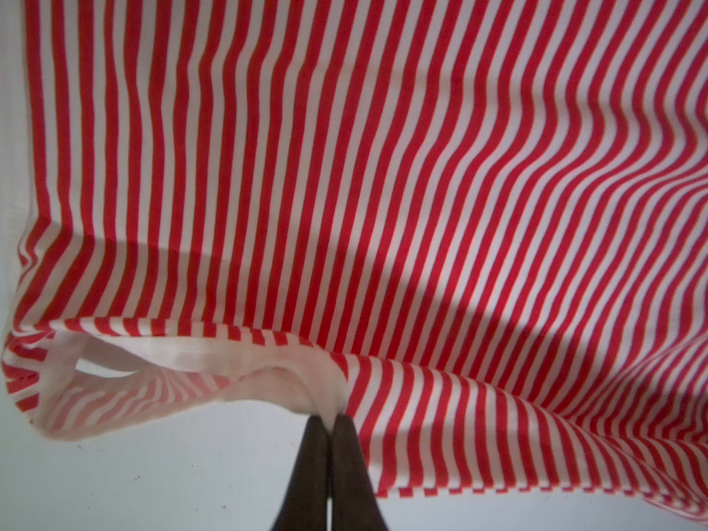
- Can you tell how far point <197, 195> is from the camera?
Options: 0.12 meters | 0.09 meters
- 0.12 meters
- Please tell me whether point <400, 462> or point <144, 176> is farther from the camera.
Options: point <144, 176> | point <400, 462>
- point <400, 462>
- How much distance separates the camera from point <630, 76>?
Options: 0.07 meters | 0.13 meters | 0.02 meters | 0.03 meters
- 0.13 meters
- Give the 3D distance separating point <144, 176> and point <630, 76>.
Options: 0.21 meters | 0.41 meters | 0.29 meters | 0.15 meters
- 0.21 meters
